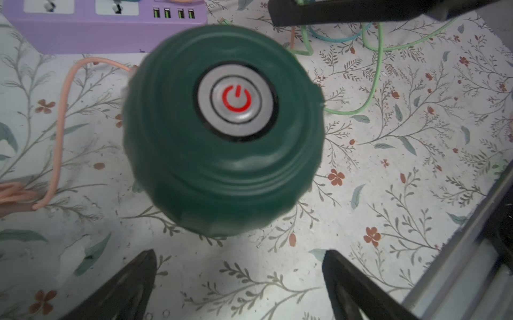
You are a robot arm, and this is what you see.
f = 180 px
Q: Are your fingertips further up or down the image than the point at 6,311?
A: Up.
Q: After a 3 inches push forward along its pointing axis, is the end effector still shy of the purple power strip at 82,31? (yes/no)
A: Yes.
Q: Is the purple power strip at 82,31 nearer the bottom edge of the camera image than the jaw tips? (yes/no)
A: No.
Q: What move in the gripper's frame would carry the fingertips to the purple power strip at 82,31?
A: Left by 0.133 meters, then up by 0.110 meters, then forward by 0.115 meters.
